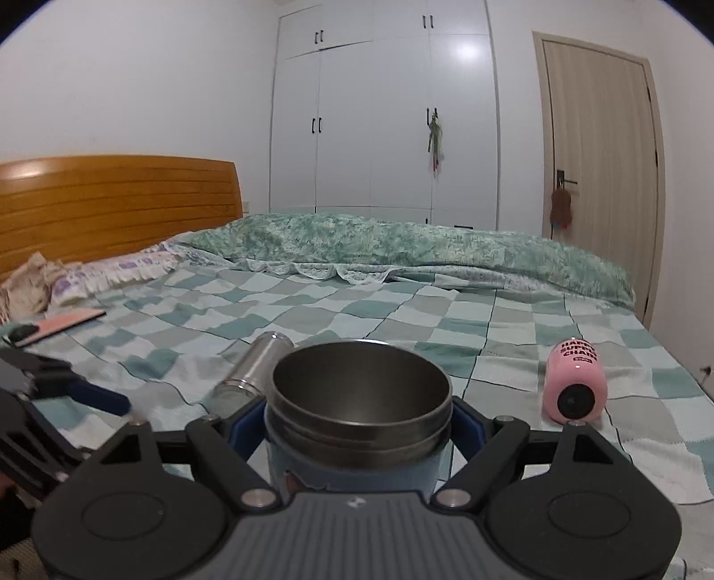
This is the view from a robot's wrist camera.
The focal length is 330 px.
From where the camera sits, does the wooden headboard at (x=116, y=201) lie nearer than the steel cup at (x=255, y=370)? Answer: no
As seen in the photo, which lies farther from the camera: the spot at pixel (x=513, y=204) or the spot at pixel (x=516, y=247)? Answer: The farther one is the spot at pixel (x=513, y=204).
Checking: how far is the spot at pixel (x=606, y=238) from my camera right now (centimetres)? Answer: I'd say 162.5 cm.
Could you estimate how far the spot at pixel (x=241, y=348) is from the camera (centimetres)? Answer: 50.3 cm from the camera.
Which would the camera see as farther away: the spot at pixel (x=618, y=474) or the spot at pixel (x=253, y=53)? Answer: The spot at pixel (x=253, y=53) is the more distant one.
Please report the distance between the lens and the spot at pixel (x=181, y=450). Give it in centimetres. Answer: 8.1 cm.
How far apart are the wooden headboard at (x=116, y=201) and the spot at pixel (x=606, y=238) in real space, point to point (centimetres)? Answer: Roughly 274.3 cm in a straight line.
